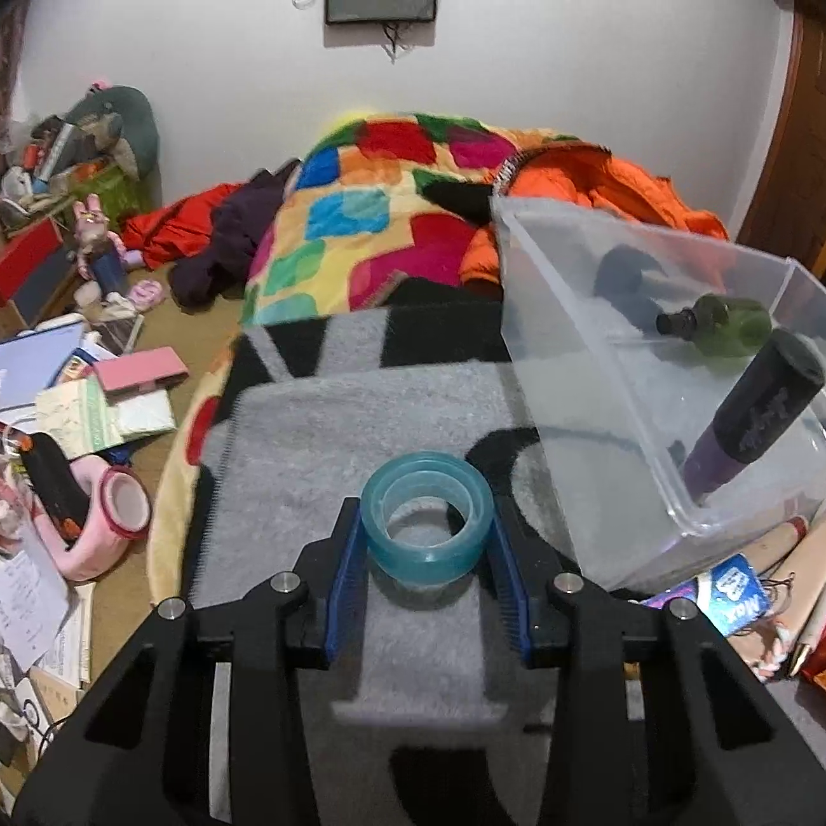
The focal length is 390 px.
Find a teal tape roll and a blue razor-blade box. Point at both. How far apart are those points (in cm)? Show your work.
Teal tape roll: at (408, 477), depth ≈ 11.8 cm
Blue razor-blade box: at (730, 592), depth ≈ 9.6 cm
Difference across the image ≈ 12.2 cm
Depth difference = 11.8 − 9.6 = 2.2 cm
Straight-line distance = √(difference across the image² + depth difference²) = √(12.2² + 2.2²) = 12.4 cm
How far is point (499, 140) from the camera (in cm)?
66.6
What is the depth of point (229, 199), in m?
0.716
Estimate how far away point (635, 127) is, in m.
1.287
